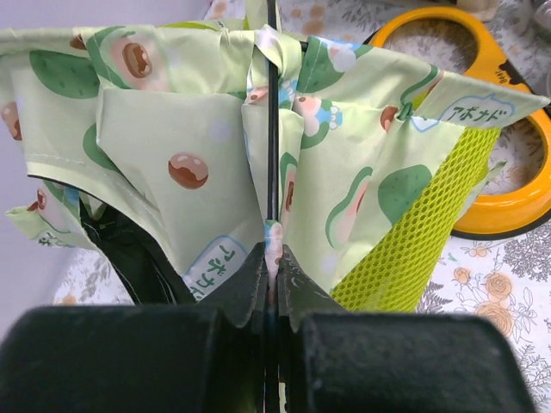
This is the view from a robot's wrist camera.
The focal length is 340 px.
From this vantage point, how far off is the pet tent located at (216, 147)? Answer: 14.5 cm
What distance separates the spot at pixel (454, 324) from the camera? Answer: 3.4 cm
Say the depth of the spot at pixel (507, 220). Answer: 39.5 cm
what depth is the spot at pixel (447, 110) at Answer: 17.0 cm
Tell me how far into the scene the spot at pixel (343, 183) sits, measured from the camera. Answer: 16.4 cm
Please report the distance between the lens and the spot at pixel (525, 307). Answer: 37.5 cm
The spot at pixel (24, 56) is how far from the camera? Answer: 14.0 cm
